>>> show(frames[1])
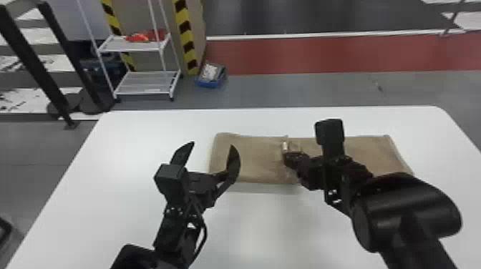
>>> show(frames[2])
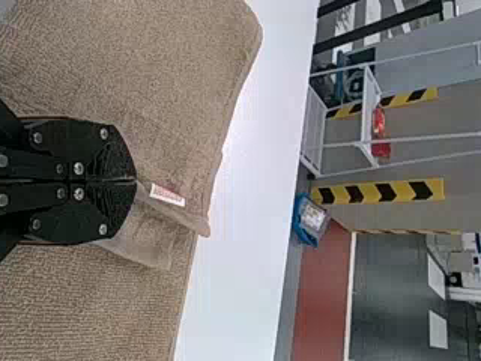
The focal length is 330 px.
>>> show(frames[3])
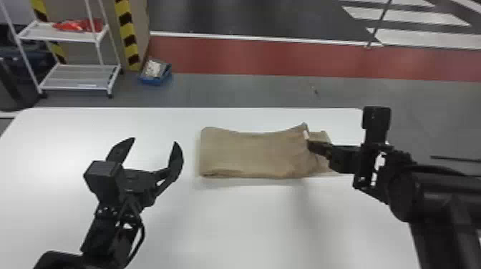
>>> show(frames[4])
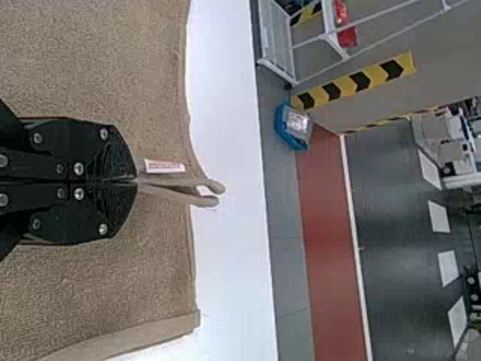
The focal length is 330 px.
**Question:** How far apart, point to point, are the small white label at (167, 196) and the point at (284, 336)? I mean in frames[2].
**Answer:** roughly 1.93 metres

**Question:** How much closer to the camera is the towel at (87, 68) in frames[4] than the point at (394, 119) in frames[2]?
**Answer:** 1.79 metres

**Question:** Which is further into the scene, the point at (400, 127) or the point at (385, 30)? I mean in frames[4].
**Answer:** the point at (400, 127)

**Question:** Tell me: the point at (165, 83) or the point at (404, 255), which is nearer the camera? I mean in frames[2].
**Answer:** the point at (165, 83)

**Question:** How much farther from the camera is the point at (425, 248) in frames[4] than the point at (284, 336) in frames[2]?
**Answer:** 3.03 metres

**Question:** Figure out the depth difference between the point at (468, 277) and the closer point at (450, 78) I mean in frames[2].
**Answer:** roughly 5.43 metres

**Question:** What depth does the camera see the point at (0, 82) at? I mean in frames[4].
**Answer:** roughly 0.22 metres

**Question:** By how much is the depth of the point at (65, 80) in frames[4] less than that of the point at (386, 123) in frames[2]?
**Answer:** 1.83 metres

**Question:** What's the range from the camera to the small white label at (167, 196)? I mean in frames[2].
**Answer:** roughly 0.23 metres

